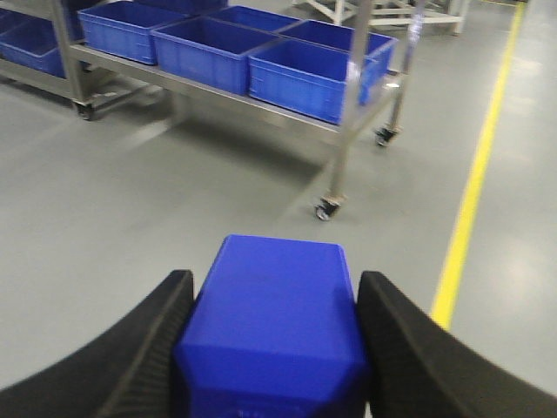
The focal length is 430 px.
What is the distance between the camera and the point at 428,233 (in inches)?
67.20

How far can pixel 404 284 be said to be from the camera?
1.478 m

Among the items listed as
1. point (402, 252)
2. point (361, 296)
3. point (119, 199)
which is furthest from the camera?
point (119, 199)

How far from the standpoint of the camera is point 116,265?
1.462 metres

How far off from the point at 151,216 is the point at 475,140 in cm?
175.5

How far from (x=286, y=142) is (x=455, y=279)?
1069 mm

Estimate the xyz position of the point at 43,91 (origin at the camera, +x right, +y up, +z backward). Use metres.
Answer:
(-1.338, 0.587, -2.486)

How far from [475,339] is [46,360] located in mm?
1234

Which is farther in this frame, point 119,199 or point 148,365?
point 119,199

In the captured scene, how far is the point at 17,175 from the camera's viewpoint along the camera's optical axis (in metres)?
1.830

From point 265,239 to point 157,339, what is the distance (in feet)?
0.287

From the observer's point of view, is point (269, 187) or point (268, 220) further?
point (269, 187)

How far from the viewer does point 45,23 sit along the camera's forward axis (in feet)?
8.216

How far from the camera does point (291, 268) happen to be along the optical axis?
153mm

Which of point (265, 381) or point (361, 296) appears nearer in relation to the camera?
point (265, 381)

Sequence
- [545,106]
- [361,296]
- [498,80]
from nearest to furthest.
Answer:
[361,296] → [545,106] → [498,80]

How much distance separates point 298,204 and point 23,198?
1.092 m

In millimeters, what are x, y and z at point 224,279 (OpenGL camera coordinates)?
(-17, -28, -142)

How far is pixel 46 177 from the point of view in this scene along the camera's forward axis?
1834 millimetres

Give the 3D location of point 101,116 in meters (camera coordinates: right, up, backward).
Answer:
(-0.935, 0.414, -2.296)

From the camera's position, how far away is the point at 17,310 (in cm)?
129.1

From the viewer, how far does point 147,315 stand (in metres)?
0.096

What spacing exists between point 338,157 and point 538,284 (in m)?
0.831
